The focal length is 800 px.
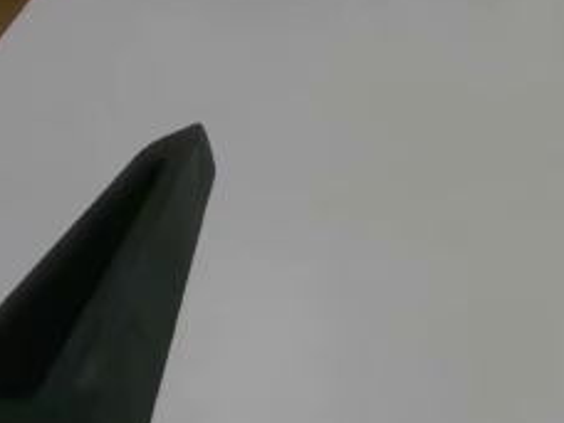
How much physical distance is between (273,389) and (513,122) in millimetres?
160

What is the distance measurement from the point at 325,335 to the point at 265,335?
21 mm

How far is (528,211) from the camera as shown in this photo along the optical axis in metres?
0.302

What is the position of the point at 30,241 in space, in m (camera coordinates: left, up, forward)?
(0.094, -0.011, 0.336)

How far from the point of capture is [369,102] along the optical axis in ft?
1.202

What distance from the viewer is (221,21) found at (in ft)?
1.420

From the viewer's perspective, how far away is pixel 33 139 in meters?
0.382

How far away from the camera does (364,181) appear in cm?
32.9

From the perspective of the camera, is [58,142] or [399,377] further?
[58,142]

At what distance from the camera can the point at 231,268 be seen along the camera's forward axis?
30.8cm

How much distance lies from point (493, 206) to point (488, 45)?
0.113 meters

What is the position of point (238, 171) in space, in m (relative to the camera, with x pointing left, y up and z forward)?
(0.016, 0.017, 0.346)

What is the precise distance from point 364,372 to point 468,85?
0.161 meters

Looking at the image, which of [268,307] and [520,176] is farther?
[520,176]

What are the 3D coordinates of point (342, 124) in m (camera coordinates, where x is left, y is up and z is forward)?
(-0.028, 0.038, 0.357)

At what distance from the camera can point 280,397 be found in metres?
0.265

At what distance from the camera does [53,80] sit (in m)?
0.414

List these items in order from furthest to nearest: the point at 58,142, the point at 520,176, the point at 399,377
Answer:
the point at 58,142
the point at 520,176
the point at 399,377

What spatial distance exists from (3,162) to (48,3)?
131mm

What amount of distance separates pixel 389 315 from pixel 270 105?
0.444ft

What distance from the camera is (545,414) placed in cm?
24.1

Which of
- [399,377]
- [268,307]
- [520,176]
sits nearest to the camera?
[399,377]
